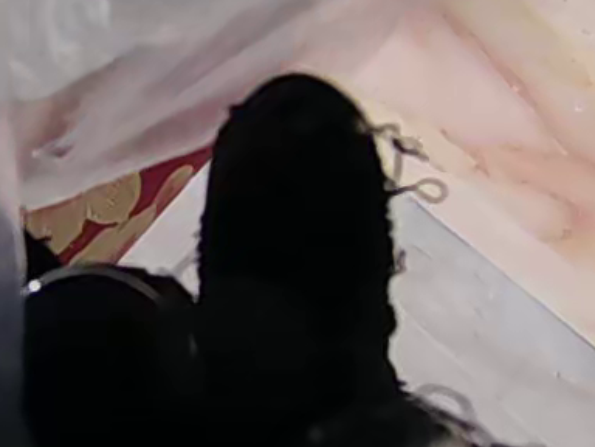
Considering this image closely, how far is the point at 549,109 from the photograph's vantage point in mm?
346

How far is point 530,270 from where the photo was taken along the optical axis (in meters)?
0.504

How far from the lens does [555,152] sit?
0.371m

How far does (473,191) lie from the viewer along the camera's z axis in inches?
18.31

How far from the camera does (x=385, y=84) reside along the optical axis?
16.94 inches
